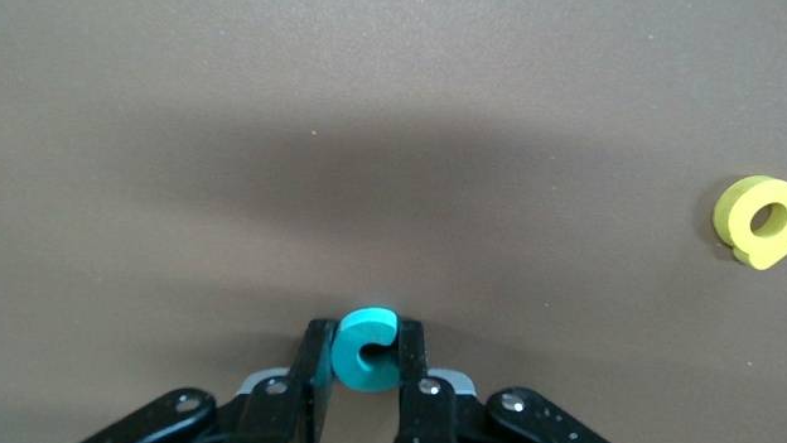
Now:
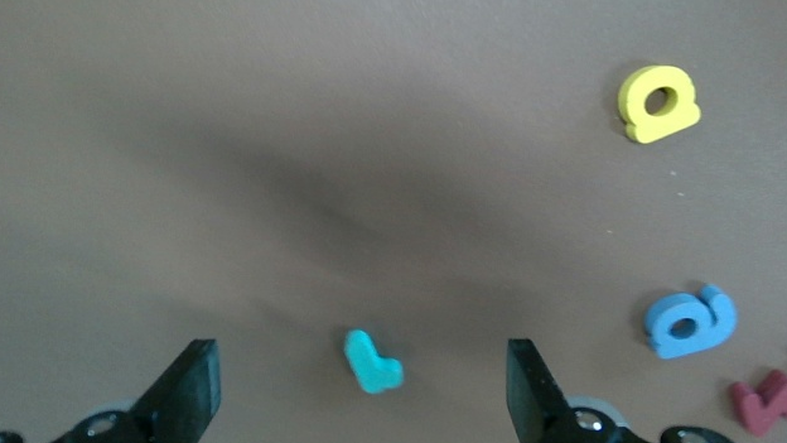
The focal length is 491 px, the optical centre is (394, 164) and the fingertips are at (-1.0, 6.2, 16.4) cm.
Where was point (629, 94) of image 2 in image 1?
[732, 210]
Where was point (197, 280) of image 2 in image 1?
out of view
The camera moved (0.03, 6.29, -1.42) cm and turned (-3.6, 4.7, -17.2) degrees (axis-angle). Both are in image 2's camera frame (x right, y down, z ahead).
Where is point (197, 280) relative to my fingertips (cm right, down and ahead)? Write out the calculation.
Same point in image 1: out of view, so can't triangulate
Depth ~ 19.0 cm
Right of the camera = (x - centre x) * depth / focal length = (197 - 394) * 19.0 / 491 = -7.6 cm
Down from the camera = (y - centre y) * depth / focal length = (280 - 164) * 19.0 / 491 = 4.5 cm
From the fingertips = (right, down, depth) - fingertips = (-7.6, 4.5, 19.0) - (-1.0, 6.2, 16.4) = (-6.6, -1.7, 2.6) cm
Would the fingertips close on that exact spot? no
